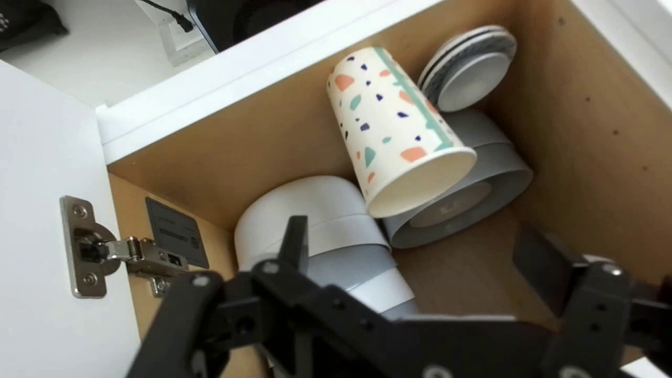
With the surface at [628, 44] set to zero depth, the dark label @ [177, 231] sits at 4.5 in.
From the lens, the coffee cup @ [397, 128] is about 10.1 in away.
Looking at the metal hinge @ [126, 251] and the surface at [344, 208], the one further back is the surface at [344, 208].
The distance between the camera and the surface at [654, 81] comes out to 9.2 in.
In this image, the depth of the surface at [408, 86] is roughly 11.0 in.
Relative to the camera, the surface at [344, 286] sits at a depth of 14.7 in.
